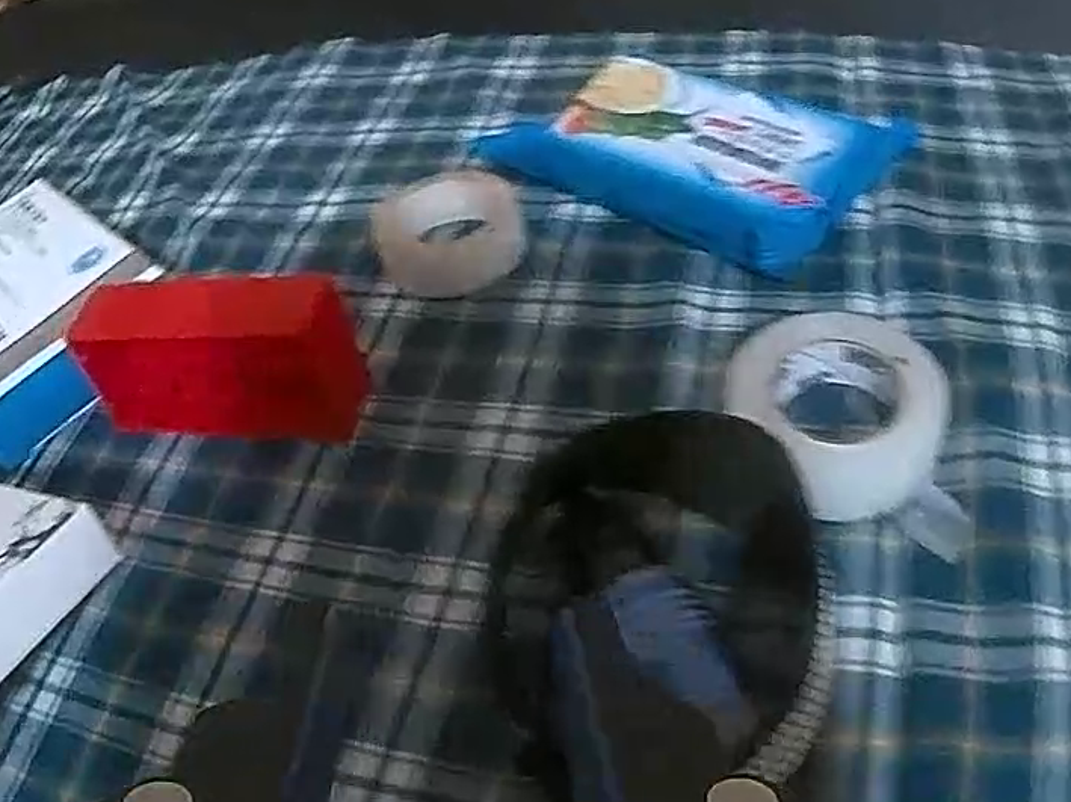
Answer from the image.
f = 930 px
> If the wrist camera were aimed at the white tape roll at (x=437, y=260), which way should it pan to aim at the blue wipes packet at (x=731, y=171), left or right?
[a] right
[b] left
[a]
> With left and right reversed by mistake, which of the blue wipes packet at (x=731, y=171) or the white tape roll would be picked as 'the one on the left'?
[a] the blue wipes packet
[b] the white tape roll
[a]
